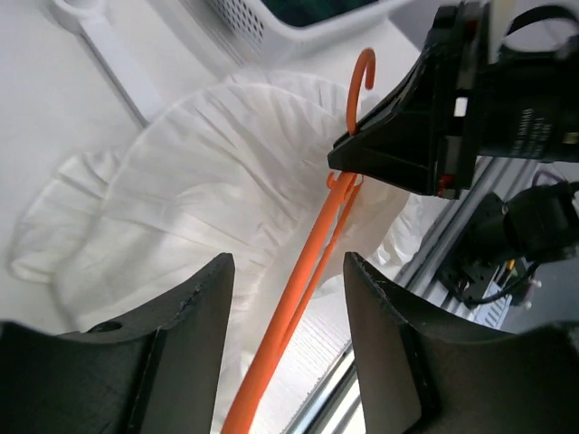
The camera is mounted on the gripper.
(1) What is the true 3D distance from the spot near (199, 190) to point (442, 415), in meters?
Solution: 0.363 m.
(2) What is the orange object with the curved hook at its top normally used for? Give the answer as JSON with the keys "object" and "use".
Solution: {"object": "clothes hanger", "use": "hanging up clothes"}
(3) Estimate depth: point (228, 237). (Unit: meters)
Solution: 0.387 m.
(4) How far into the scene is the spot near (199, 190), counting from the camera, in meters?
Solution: 0.394 m.
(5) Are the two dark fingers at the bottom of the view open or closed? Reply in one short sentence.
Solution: The two fingers are open, with a gap between them.
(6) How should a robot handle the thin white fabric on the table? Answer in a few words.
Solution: Pinch gently, don't snag it
